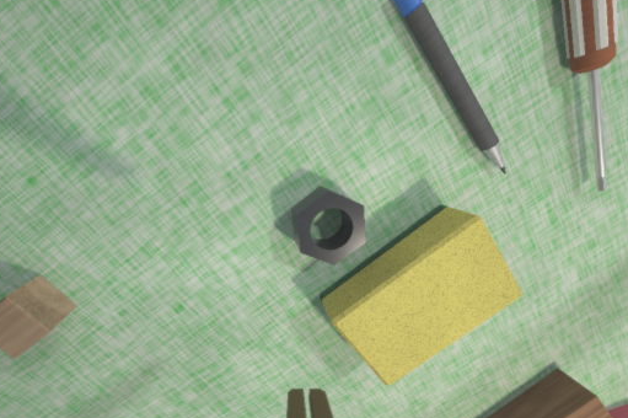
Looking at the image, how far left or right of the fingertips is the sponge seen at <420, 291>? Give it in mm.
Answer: Looks like 73 millimetres to the right.
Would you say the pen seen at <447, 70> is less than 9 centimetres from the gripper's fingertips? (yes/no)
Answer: No.
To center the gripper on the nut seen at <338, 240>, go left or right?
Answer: Should be right.
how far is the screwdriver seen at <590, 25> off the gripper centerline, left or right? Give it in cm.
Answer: I'd say 15.3 centimetres to the right.
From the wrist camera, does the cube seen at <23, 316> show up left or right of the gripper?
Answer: Left, I think.
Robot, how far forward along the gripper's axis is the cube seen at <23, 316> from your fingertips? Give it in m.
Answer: The cube seen at <23, 316> is 0.063 metres ahead.
